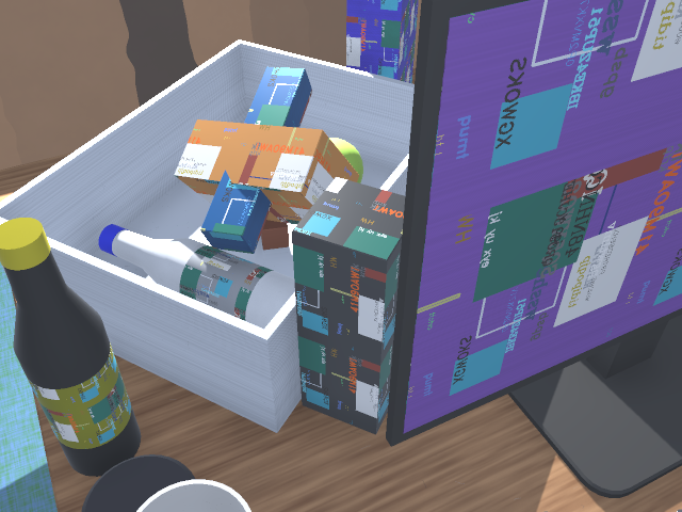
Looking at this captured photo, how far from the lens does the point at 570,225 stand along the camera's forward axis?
41.3cm

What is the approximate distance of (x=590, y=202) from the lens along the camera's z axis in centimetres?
40.7

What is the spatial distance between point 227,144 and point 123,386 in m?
0.265

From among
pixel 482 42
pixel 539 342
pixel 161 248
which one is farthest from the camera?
pixel 161 248

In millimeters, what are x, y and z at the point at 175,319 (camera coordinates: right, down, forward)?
(-132, 51, 548)

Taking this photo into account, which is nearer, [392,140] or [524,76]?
[524,76]

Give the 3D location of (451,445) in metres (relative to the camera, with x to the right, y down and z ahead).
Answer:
(0.092, 0.158, 0.573)

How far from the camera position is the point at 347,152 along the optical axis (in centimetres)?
76.5

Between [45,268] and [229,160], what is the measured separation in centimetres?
27.4

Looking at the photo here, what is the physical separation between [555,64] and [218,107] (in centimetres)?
60.4

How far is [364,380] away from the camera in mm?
537

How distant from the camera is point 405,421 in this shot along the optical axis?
469 mm

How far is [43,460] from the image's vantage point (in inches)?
54.24

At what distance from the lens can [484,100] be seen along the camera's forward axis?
31.5 centimetres

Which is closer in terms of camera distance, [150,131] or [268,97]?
[268,97]

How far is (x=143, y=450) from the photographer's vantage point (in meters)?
0.569

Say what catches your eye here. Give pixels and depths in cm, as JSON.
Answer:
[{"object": "box", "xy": [347, 300], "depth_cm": 48.6}, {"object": "bottle", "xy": [204, 273], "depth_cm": 64.1}]

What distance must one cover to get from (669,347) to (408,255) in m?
0.397
